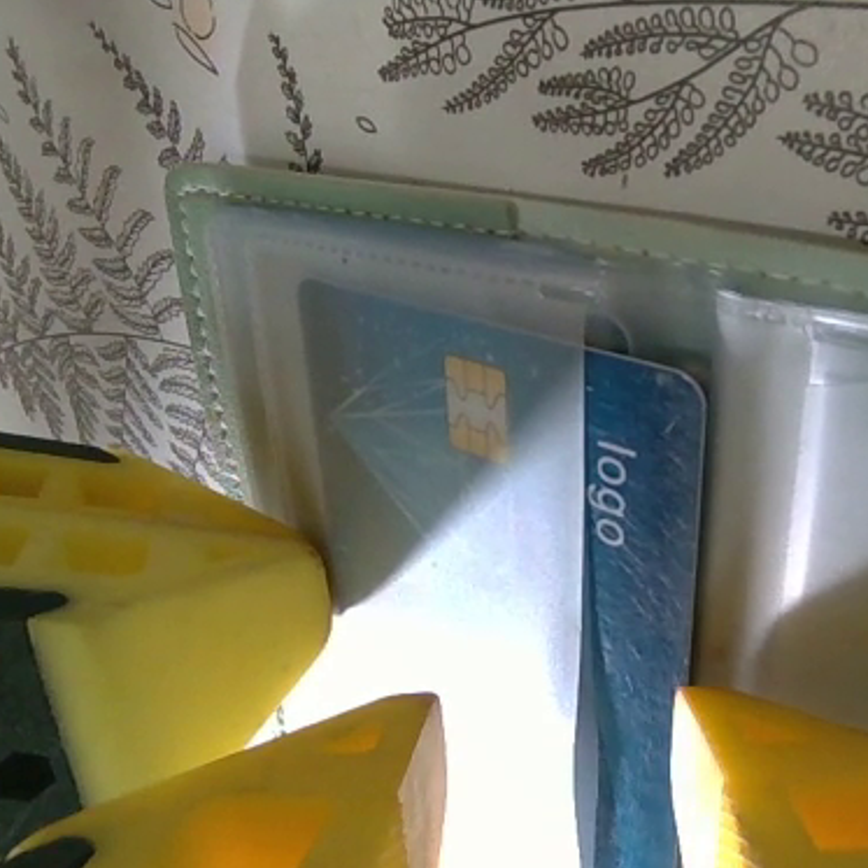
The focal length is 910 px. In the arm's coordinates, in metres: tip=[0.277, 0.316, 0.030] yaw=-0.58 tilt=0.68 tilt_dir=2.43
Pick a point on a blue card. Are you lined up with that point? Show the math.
Blue card: pixel (643, 529)
Spot straight below the gripper: (636, 664)
Gap right in the image ~ 0.002 m
Gap up in the image ~ 0.018 m
Image right, in the arm's axes = (cos(yaw), sin(yaw)) = (cos(-0.58), sin(-0.58)) = (0.836, -0.548)
Image up, in the arm's axes = (-sin(yaw), cos(yaw)) = (0.548, 0.836)
Move = gap right * image right + gap up * image up = 0.002 * (0.836, -0.548) + 0.018 * (0.548, 0.836) = (0.012, 0.014) m
Target = tip + move = (0.277, 0.316) + (0.012, 0.014) = (0.289, 0.330) m
Distance to move = sqrt(0.012**2 + 0.014**2) = 0.018 m
Lined up (within 0.02 m)? 0.018 < 0.02, so yes
